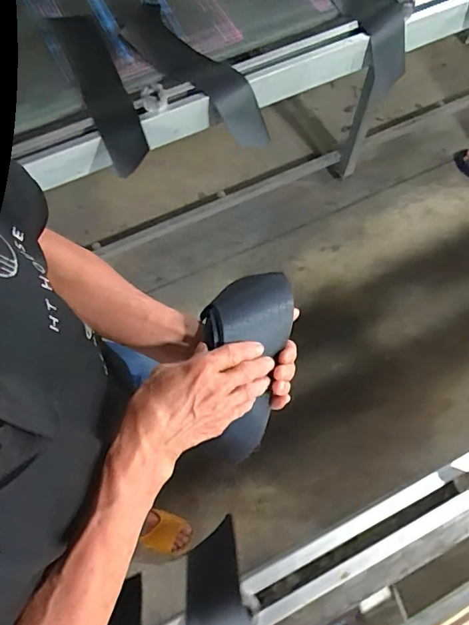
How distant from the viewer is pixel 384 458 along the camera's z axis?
4.024 ft

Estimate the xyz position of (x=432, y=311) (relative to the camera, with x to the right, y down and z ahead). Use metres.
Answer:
(0.589, -0.003, 1.358)

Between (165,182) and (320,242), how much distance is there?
0.60 metres

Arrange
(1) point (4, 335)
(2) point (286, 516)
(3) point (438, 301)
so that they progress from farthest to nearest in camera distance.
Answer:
(3) point (438, 301)
(2) point (286, 516)
(1) point (4, 335)

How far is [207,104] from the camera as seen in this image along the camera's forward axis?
2.528 feet

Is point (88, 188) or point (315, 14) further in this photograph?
point (88, 188)

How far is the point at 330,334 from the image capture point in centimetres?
142.7

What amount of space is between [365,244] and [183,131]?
86.5 cm

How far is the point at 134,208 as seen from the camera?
156.6cm

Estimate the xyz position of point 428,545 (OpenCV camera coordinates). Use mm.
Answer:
(219, 263, 515)

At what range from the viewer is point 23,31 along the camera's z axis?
2.904 ft

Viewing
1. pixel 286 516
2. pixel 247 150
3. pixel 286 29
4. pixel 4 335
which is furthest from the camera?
pixel 247 150

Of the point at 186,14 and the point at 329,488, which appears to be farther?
the point at 329,488

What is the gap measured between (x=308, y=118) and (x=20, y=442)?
163.3cm

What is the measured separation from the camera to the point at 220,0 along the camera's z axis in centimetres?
92.0

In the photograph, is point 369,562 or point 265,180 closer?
point 369,562

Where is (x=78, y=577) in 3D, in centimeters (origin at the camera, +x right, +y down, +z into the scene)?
(-11.6, 19.6, 33.7)

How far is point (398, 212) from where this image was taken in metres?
1.50

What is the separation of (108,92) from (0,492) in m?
0.76

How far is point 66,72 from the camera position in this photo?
0.84m

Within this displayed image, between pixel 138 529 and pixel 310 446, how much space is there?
3.194 ft

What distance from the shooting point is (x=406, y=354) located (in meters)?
1.34

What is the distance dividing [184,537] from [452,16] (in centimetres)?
124.9
